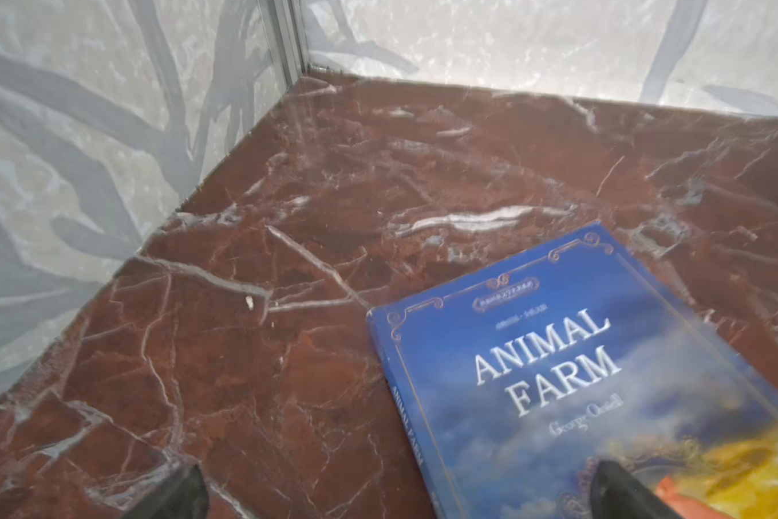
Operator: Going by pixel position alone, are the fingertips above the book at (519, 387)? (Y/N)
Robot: N.
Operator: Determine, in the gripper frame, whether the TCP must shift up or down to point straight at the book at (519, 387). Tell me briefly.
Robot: Shift down.
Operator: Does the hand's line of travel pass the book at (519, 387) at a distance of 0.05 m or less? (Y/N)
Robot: N.
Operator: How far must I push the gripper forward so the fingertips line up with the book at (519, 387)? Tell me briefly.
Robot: 0.073 m more.
